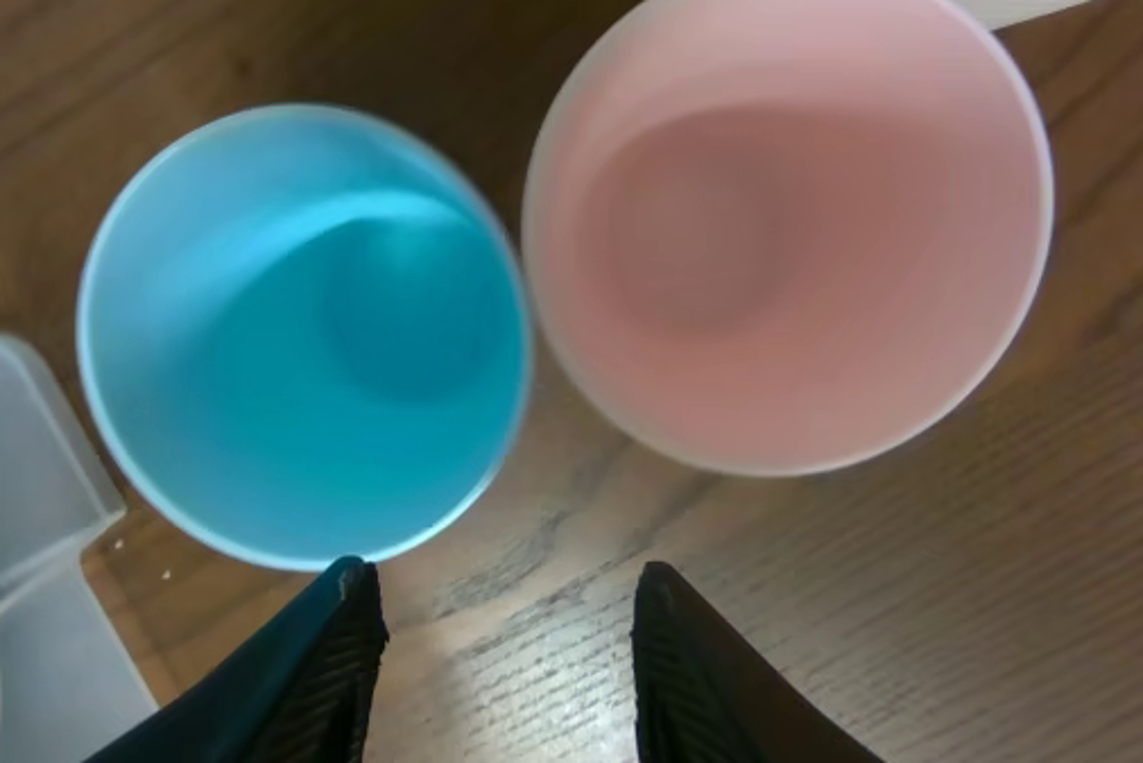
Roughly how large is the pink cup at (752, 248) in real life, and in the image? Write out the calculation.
Real size ~ 7.6 cm
Edge pixels: (598, 403), (976, 25)
Size in pixels = sqrt((976 - 598)**2 + (403 - 25)**2) = 535 px
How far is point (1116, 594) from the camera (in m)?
0.190
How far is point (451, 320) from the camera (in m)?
0.199
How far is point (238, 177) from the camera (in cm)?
13.9
